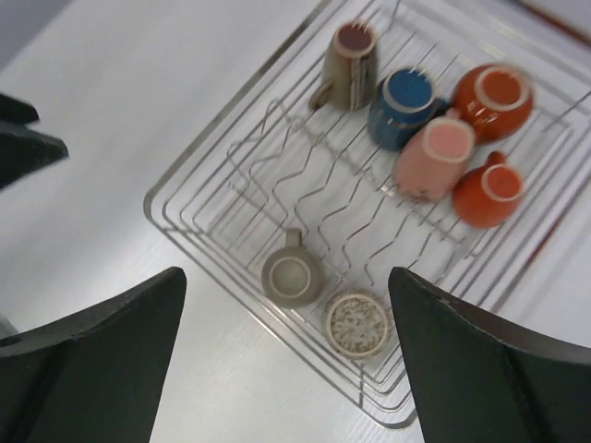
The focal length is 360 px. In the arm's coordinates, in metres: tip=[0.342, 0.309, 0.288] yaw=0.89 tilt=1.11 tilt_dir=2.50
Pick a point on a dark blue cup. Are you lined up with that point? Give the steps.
Dark blue cup: pixel (407, 101)
Going straight down, the gripper lands at: (302, 295)
Offset right in the image ≈ 0.102 m
Offset up in the image ≈ 0.183 m
Image right, in the arm's axes = (cos(yaw), sin(yaw)) = (cos(0.89), sin(0.89)) = (0.629, 0.777)
Image up, in the arm's axes = (-sin(yaw), cos(yaw)) = (-0.777, 0.629)
Move = offset right × image right + offset up × image up = 0.102 × (0.629, 0.777) + 0.183 × (-0.777, 0.629) = (-0.078, 0.194) m
Goal = tip + move = (0.342, 0.309) + (-0.078, 0.194) = (0.264, 0.503) m
Distance to move = √((-0.078)² + 0.194²) = 0.209 m
Lined up (within 0.02 m)? 0.209 ≥ 0.02, so no
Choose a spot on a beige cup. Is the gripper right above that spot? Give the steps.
Beige cup: pixel (431, 163)
Going straight down, the gripper lands at: (302, 295)
Offset right in the image ≈ 0.120 m
Offset up in the image ≈ 0.119 m
Image right, in the arm's axes = (cos(yaw), sin(yaw)) = (cos(0.89), sin(0.89)) = (0.629, 0.777)
Image up, in the arm's axes = (-sin(yaw), cos(yaw)) = (-0.777, 0.629)
Move = offset right × image right + offset up × image up = 0.120 × (0.629, 0.777) + 0.119 × (-0.777, 0.629) = (-0.017, 0.168) m
Goal = tip + move = (0.342, 0.309) + (-0.017, 0.168) = (0.325, 0.477) m
Distance to move = √((-0.017)² + 0.168²) = 0.169 m
Lined up (within 0.02 m)? 0.169 ≥ 0.02, so no
